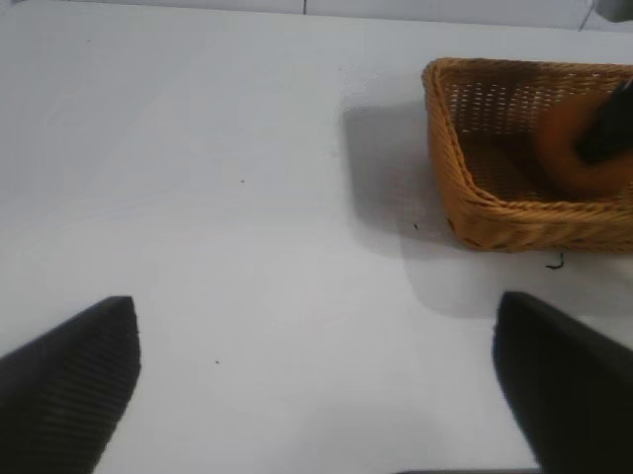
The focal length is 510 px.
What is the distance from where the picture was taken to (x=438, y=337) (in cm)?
38.6

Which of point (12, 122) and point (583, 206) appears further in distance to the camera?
point (12, 122)

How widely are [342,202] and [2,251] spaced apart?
0.912 feet

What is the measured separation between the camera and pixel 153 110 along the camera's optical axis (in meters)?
0.522

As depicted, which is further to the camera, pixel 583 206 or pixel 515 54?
pixel 515 54

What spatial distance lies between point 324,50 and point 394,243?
11.53 inches

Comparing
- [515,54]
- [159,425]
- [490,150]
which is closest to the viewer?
[159,425]

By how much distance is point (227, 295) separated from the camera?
1.289ft

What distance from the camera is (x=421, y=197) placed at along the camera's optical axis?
0.477 metres

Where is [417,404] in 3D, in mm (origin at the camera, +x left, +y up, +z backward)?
(-65, -124, -352)

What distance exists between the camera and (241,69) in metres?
0.579

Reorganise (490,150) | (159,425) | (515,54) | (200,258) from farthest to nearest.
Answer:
(515,54) → (490,150) → (200,258) → (159,425)

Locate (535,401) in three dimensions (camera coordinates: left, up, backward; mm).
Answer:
(-44, -37, -106)

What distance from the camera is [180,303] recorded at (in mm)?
386

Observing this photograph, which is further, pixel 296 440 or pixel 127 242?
pixel 127 242

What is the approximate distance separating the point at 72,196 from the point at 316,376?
26.2cm

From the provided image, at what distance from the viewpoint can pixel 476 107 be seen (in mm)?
513

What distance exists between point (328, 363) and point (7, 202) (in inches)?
11.84

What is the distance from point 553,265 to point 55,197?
428 mm

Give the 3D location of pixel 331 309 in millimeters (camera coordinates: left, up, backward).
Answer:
(-7, -66, -393)

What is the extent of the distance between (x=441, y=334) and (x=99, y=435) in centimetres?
31.7

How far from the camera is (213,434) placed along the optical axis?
32.9 centimetres

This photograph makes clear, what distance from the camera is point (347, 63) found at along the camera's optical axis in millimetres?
604
